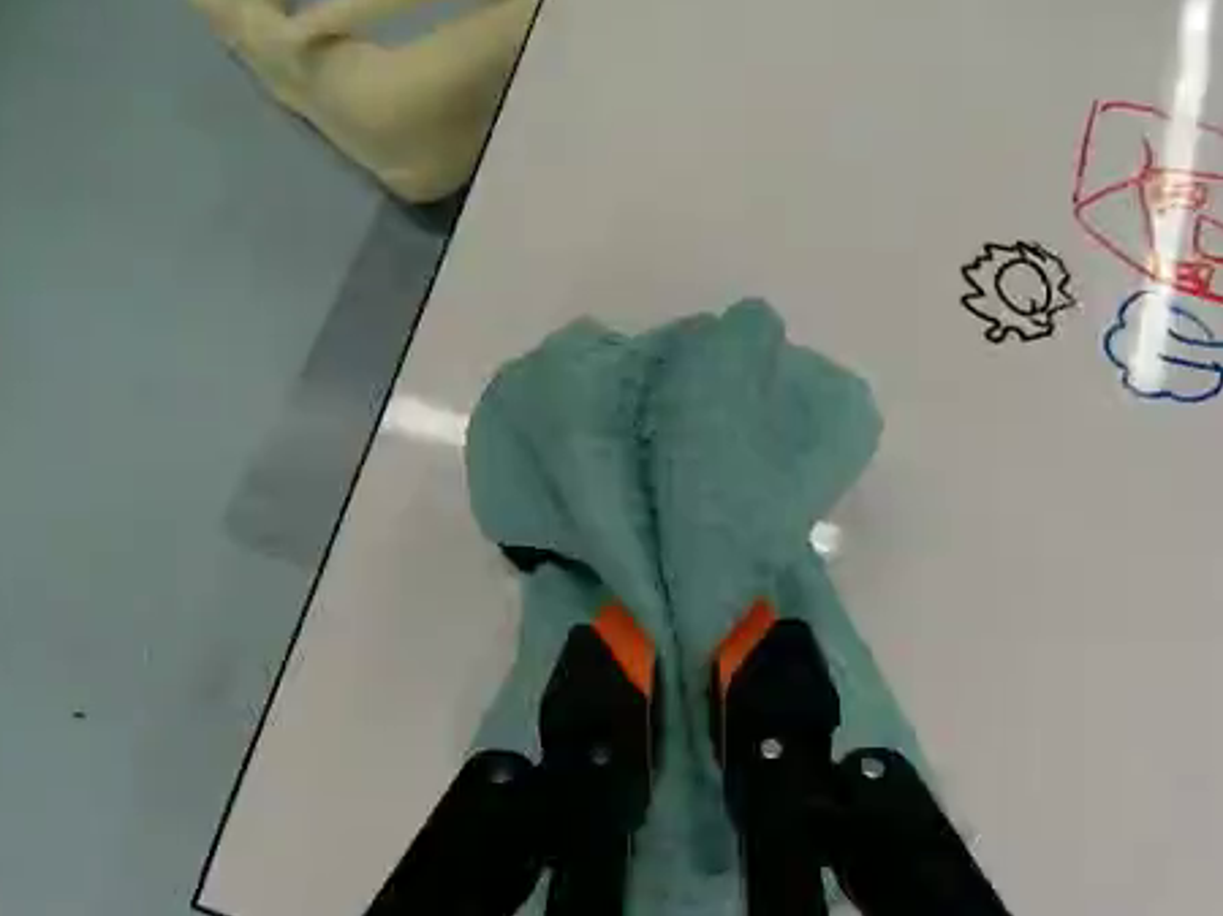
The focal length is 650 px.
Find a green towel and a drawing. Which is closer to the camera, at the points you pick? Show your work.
Green towel: pixel (669, 458), depth ≈ 17.1 cm
Drawing: pixel (1015, 281), depth ≈ 28.7 cm
Depths: 17.1 < 28.7
Closer to the camera: green towel
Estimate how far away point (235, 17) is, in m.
1.122
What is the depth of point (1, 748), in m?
0.957
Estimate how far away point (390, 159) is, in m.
1.028
